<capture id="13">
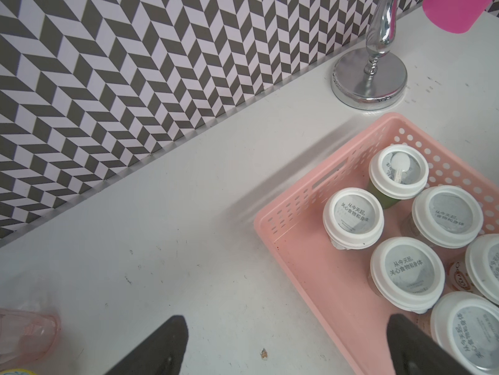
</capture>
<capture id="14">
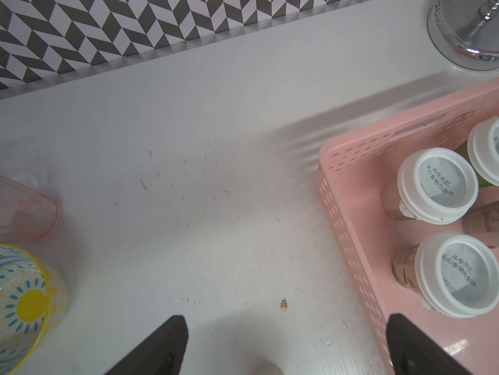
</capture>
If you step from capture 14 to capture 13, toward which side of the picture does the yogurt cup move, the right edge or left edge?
Left edge.
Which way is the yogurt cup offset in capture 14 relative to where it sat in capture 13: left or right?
Right.
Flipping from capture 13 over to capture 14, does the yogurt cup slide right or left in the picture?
Right.
